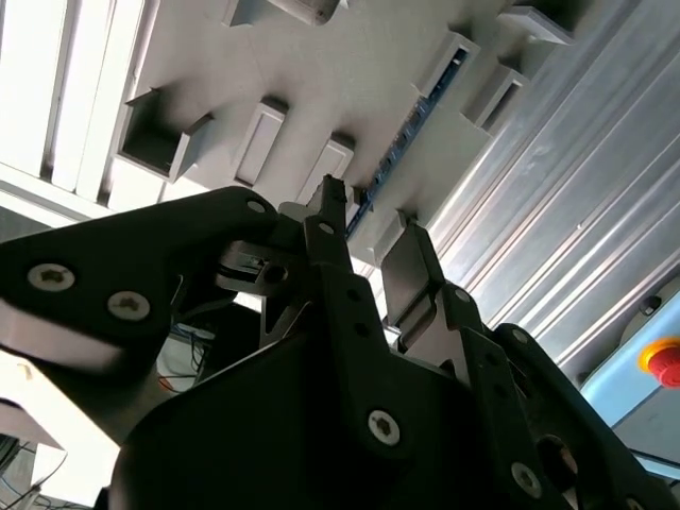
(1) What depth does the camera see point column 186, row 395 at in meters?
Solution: 0.065
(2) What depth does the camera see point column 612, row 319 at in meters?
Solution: 0.347
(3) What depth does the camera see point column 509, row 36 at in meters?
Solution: 0.237
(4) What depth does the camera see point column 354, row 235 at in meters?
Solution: 0.304
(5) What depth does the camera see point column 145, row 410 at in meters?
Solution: 0.067
